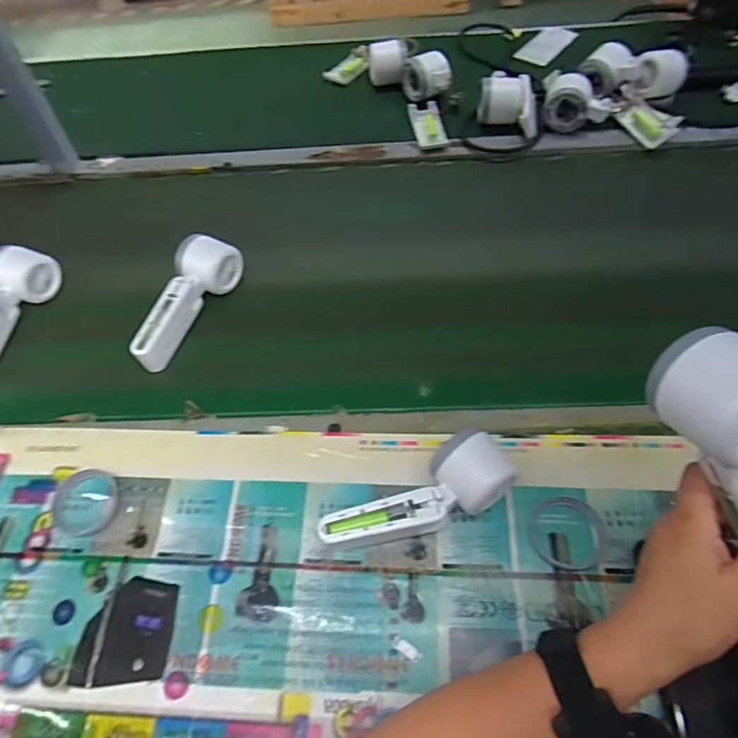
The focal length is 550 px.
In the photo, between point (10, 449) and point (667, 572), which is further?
point (10, 449)

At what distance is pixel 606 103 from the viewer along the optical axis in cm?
74.3

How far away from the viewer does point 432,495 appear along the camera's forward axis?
0.441 m

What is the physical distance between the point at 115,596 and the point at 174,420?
0.168 m

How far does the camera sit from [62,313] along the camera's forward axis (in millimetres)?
666

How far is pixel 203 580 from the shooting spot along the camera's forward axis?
1.483 feet

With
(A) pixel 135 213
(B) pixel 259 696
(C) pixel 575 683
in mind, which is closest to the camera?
(C) pixel 575 683

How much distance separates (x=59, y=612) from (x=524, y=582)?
0.378m

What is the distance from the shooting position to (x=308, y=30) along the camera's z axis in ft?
8.009

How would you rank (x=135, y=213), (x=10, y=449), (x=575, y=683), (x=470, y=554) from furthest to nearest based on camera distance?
(x=135, y=213) > (x=10, y=449) > (x=470, y=554) > (x=575, y=683)

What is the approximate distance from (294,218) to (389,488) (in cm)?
38.7

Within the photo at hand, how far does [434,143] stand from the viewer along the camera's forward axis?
0.755 meters

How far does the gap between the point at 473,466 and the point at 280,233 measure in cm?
41.6

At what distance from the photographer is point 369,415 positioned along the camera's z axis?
1.762ft

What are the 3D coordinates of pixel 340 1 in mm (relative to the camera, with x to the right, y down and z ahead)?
(-123, -1580, 2346)

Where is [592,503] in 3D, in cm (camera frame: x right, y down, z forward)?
(19.0, 11.5, 46.6)

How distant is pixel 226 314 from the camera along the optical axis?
707 mm

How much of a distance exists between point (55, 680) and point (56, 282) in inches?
17.39

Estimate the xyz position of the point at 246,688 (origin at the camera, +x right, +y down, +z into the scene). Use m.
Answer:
(-0.092, 0.239, 0.408)

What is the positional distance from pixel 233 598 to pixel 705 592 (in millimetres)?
333

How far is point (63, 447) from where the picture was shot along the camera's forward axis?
0.535 meters

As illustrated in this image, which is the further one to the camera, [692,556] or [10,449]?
[10,449]

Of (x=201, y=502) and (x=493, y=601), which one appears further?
(x=201, y=502)
